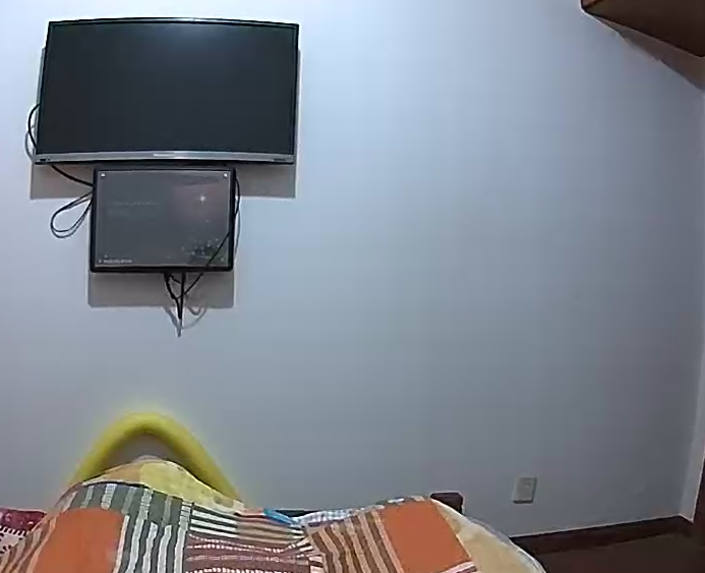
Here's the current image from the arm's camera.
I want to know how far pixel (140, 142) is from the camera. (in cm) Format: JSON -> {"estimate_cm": 164.5}
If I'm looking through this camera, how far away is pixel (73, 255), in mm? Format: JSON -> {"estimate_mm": 1655}
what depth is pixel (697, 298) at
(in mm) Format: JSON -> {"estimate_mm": 2308}
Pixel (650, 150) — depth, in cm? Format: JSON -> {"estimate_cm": 222.9}
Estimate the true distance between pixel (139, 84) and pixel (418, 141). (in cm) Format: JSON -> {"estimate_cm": 85.3}
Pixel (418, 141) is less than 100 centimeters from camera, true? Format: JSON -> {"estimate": false}
